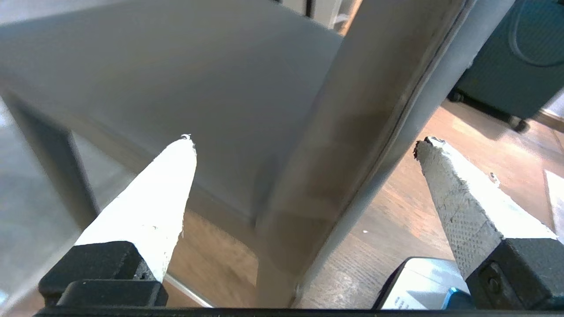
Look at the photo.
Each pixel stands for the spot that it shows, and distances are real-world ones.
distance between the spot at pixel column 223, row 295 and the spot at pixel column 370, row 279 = 0.42 metres
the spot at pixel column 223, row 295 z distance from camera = 0.71 metres
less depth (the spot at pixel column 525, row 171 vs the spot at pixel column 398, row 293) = the spot at pixel column 398, row 293
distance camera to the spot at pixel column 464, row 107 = 1.47 metres
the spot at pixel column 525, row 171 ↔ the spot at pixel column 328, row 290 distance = 1.06 metres
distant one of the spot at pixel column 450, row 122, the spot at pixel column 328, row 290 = the spot at pixel column 450, row 122
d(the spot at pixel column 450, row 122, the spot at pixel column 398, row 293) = 1.10 metres
